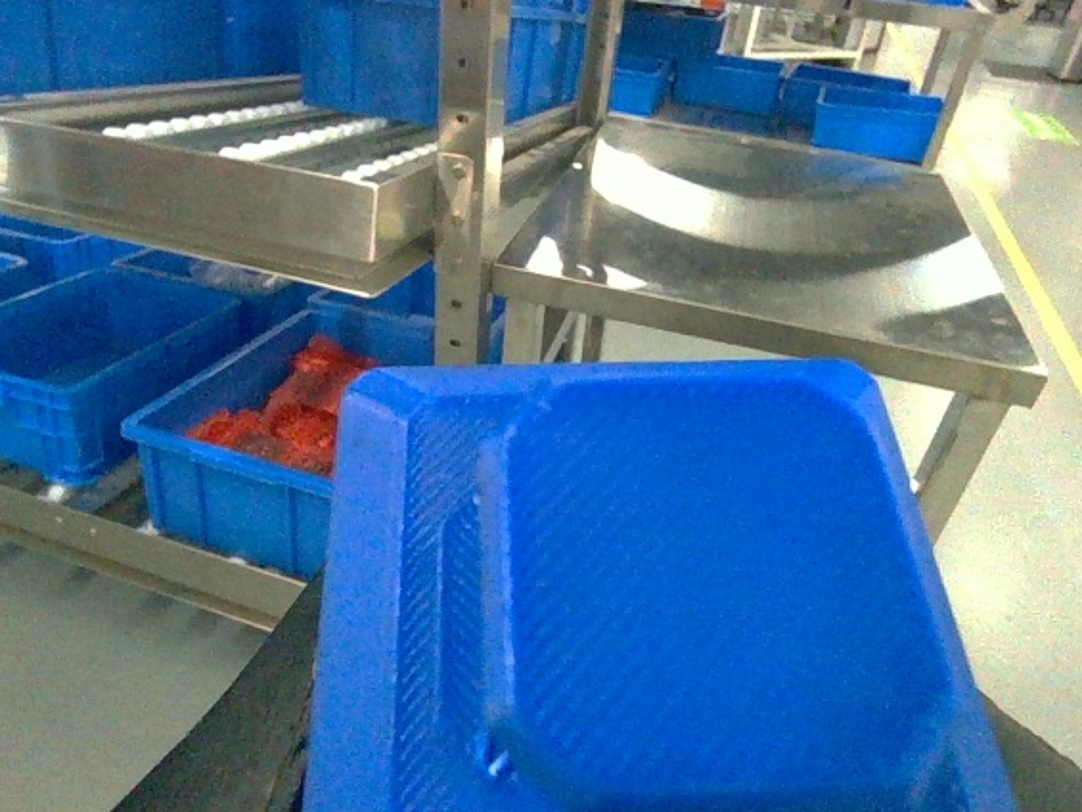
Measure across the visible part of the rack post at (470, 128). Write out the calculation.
Physical size ~ 6.0 cm
Edges: (439, 128), (502, 129)
Size in the image = sqrt((502 - 439)**2 + (129 - 128)**2) = 63 px
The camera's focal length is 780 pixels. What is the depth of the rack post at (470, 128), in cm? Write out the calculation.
Depth = focal length * physical size / size in the image = 780 * 6.0 / 63 = 74.3 cm
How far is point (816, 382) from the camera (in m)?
0.068
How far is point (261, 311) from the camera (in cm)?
146.1
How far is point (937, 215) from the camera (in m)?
1.067
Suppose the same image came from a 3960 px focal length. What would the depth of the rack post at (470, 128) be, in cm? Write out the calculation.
Depth = focal length * physical size / size in the image = 3960 * 6.0 / 63 = 377.1 cm
